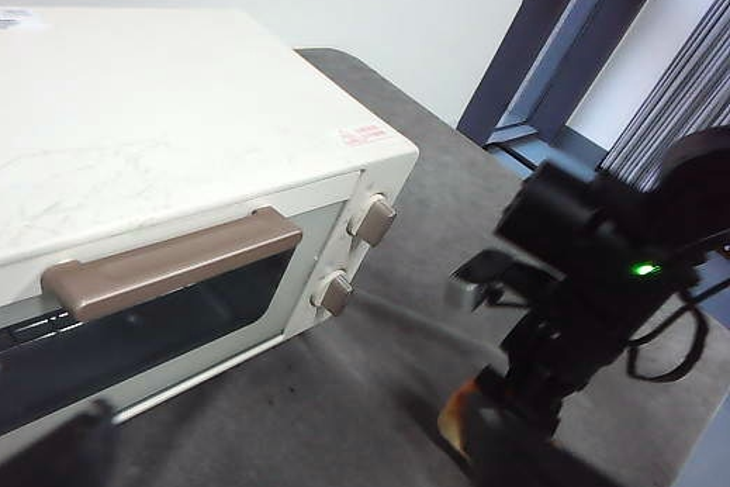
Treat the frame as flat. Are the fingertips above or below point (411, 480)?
In the frame, the fingertips are above point (411, 480).
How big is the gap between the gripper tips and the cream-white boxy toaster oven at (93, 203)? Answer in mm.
Close to 191 mm.
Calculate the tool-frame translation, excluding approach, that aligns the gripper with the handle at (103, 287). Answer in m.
Go 0.078 m left and 0.032 m down.
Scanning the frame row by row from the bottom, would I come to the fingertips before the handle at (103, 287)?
Yes.
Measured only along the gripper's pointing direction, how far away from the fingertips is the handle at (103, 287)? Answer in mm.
About 139 mm, forward only.
